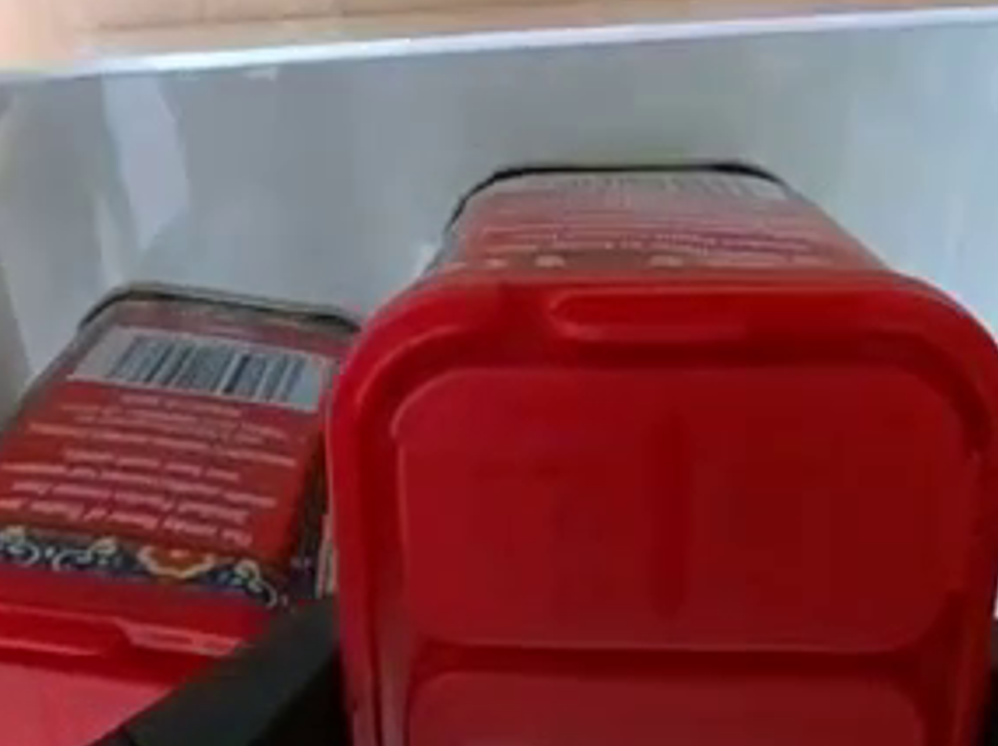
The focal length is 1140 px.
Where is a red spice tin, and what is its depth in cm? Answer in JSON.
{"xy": [670, 604], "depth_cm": 7.7}
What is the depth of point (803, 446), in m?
0.07
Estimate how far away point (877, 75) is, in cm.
16.2
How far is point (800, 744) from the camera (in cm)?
8.0
